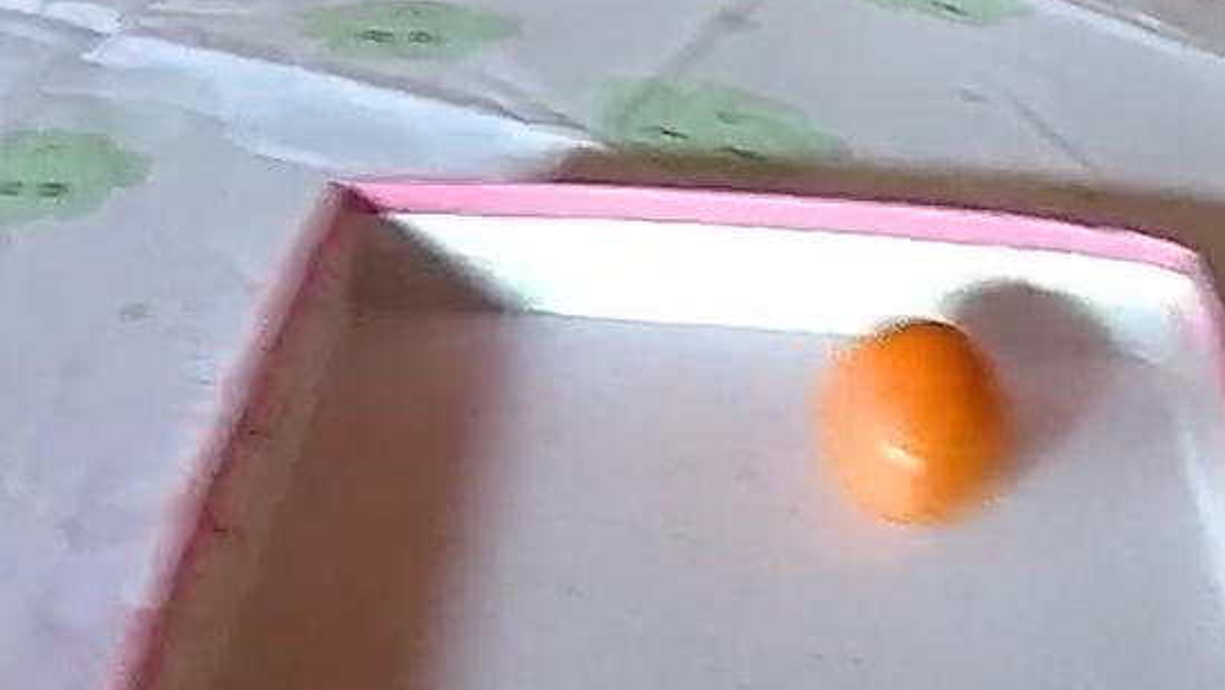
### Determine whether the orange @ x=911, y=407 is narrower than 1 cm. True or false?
False

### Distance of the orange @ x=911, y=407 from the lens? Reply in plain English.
Roughly 24.3 cm.

